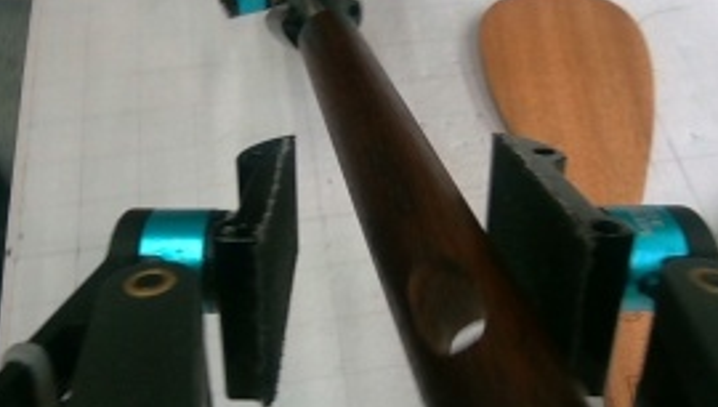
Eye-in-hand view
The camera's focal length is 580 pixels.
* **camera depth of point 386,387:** 8.1 inches
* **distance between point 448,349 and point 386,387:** 5.5 inches
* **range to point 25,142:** 9.2 inches
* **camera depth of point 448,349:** 3.0 inches
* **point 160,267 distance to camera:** 2.9 inches
